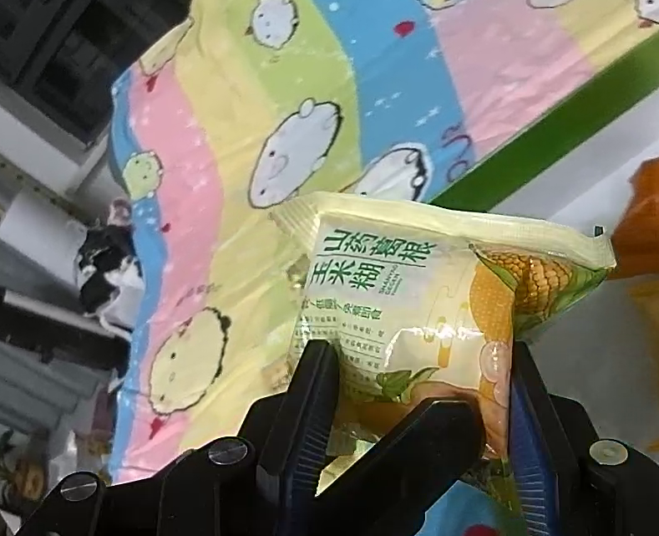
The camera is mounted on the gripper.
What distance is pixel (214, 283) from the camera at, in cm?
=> 60.8 centimeters
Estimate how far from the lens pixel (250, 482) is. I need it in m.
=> 0.081 meters
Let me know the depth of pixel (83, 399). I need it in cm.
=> 202.9 centimeters
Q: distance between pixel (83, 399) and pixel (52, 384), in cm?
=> 15.3 centimeters
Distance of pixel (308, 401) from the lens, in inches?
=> 3.9 inches
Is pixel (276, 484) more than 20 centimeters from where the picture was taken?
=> Nope
